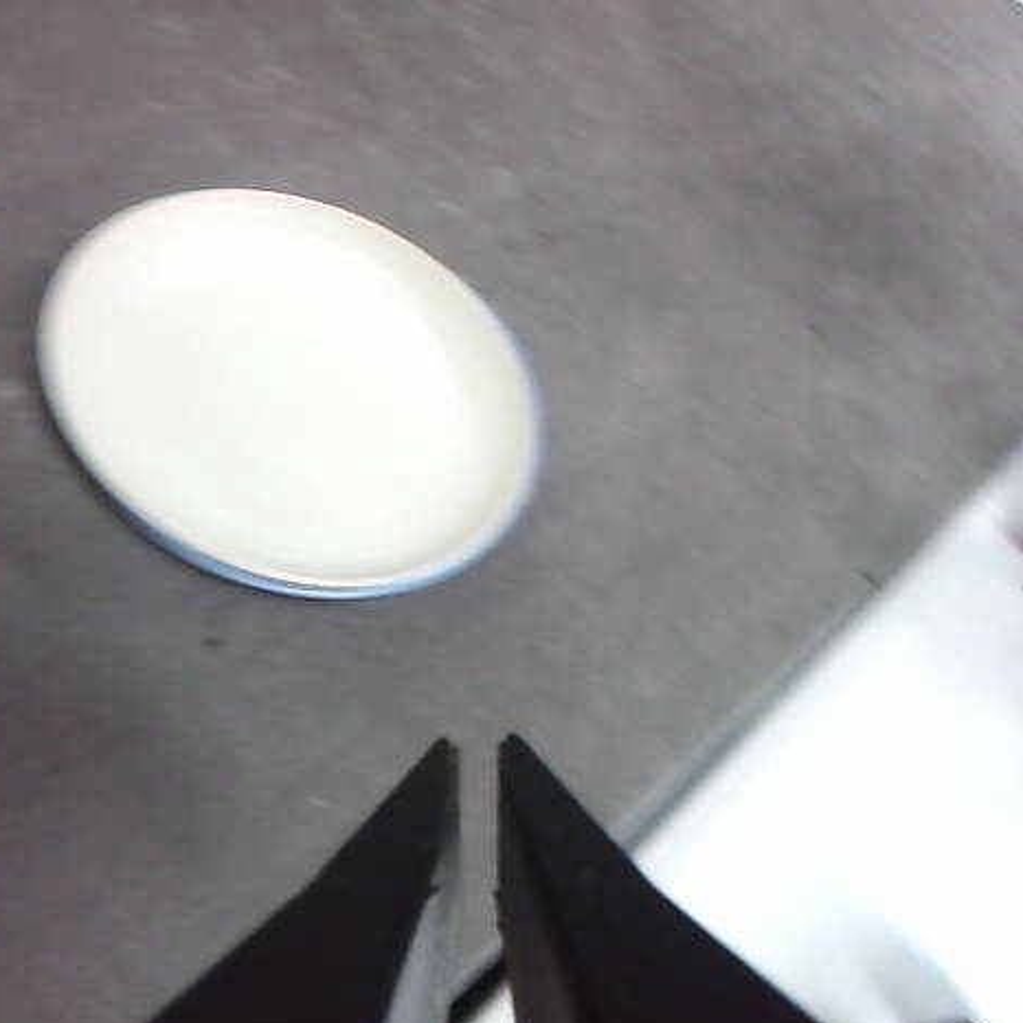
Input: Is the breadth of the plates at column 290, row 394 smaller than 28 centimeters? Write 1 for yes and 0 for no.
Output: 1
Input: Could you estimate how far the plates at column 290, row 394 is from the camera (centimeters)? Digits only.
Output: 44.4
